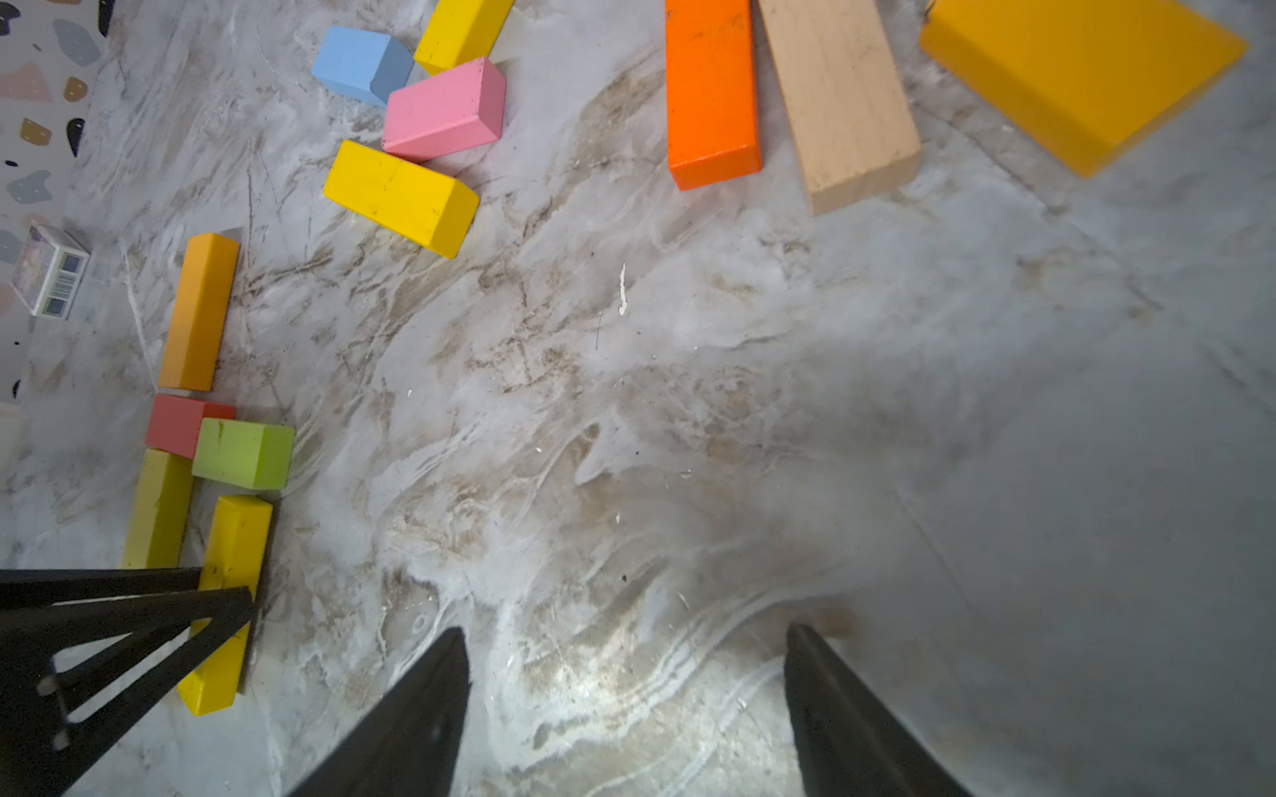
Query: How long is it, the orange block seen at (200, 311)?
Result: 89 millimetres
Query: How far away from the viewer does the orange block seen at (200, 311) sit?
Result: 267 millimetres
